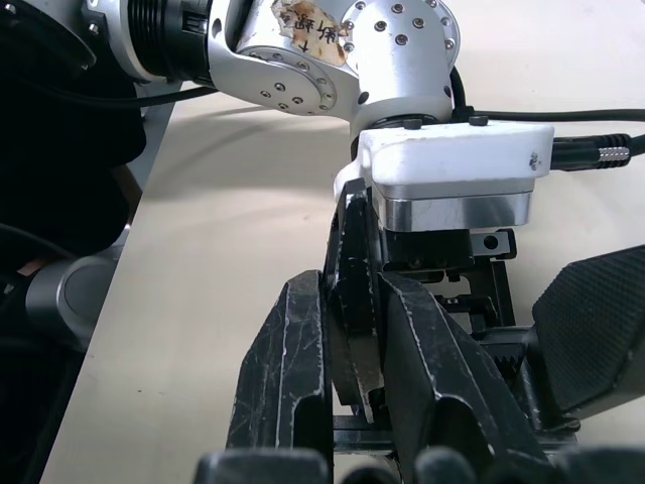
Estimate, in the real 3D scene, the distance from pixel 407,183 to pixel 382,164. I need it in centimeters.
0.7 cm
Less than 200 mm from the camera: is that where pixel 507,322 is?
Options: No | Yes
Yes
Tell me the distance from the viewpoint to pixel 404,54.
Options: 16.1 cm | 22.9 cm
16.1 cm
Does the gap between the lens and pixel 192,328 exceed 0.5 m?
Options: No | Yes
No
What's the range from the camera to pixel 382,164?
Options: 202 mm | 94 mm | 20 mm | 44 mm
94 mm
